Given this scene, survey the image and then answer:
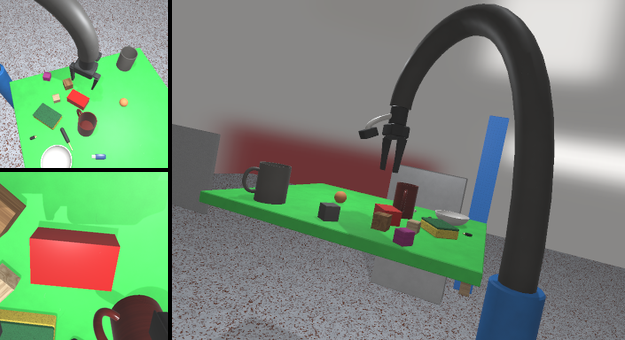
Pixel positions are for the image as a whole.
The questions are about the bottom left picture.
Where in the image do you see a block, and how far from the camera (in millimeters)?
(73, 258), 198 millimeters

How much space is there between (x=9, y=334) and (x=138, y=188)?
0.235 metres

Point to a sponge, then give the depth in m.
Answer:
[25, 336], 0.255 m

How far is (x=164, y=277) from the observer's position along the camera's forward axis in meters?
0.252

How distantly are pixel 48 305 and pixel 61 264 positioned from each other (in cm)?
9.5

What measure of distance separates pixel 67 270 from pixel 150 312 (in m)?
0.111

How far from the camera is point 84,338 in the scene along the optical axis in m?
0.295

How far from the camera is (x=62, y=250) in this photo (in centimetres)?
19.5

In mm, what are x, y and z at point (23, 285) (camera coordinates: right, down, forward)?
(-80, 40, 258)

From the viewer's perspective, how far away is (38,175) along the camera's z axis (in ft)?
0.676

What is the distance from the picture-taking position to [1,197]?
185mm

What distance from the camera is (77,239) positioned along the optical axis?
200 millimetres

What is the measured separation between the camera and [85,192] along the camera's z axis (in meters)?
0.212

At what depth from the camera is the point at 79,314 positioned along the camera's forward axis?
0.907ft

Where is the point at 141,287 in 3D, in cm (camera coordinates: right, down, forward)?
(7.4, 4.1, 25.8)
